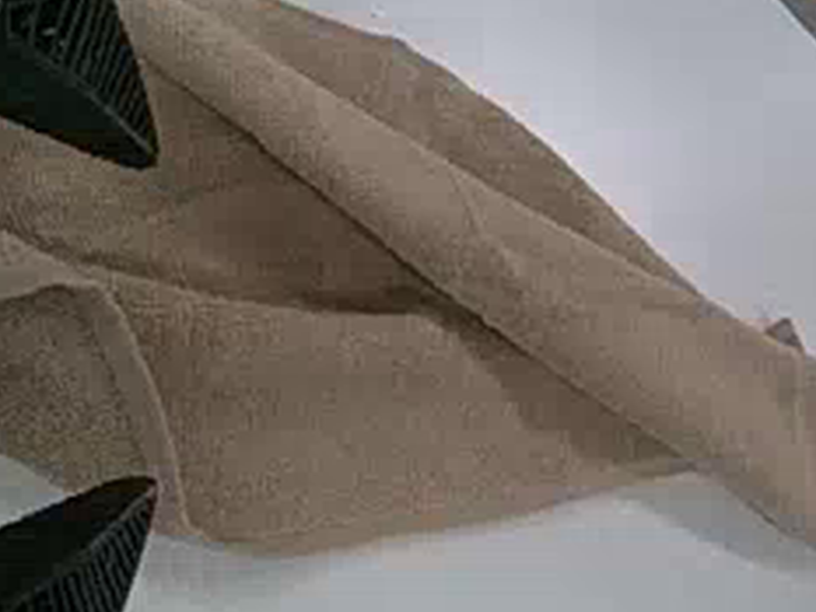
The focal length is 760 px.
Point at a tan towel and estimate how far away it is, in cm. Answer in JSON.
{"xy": [341, 323], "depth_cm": 27.2}
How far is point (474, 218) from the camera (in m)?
0.28
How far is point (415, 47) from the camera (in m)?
0.34
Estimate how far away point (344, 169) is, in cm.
25.6
